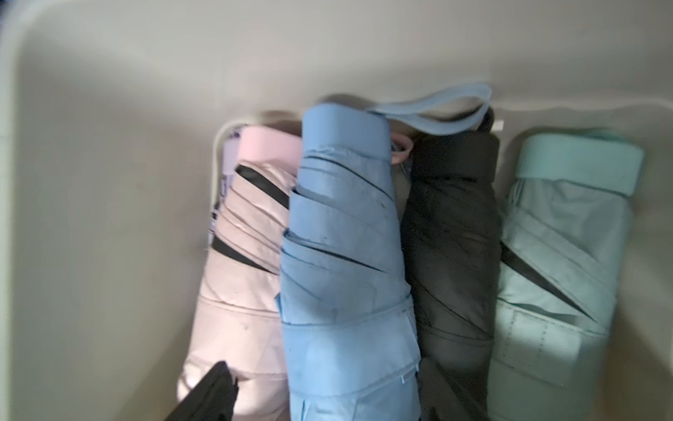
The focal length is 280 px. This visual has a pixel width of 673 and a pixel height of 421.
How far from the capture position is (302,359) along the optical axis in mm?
118

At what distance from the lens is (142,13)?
10.3cm

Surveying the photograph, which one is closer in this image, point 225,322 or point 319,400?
point 319,400

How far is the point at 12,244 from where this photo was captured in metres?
0.093

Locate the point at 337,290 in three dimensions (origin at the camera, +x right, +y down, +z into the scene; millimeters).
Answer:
(0, 32, 119)

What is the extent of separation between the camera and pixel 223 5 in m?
0.099

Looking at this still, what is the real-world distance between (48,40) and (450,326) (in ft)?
0.661

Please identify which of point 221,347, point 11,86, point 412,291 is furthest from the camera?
point 412,291

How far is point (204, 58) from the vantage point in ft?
0.417

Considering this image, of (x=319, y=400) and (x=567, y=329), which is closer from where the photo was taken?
(x=319, y=400)

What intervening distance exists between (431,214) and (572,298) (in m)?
0.080

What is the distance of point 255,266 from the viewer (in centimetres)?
14.0

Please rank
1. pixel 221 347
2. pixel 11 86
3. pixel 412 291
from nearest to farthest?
pixel 11 86
pixel 221 347
pixel 412 291

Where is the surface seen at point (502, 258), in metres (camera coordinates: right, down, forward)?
(0.093, 0.025, 0.158)

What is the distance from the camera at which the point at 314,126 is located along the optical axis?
14.2cm

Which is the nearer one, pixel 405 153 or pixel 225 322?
pixel 225 322

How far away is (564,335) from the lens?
14.4 centimetres

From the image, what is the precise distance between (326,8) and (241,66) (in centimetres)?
5.3

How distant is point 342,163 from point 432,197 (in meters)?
0.060

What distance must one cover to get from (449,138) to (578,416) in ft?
0.508

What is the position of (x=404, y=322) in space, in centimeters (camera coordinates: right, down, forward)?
(3.0, 4.7, 12.4)

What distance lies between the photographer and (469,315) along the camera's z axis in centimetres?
14.2

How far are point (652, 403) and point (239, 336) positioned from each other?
0.685 ft
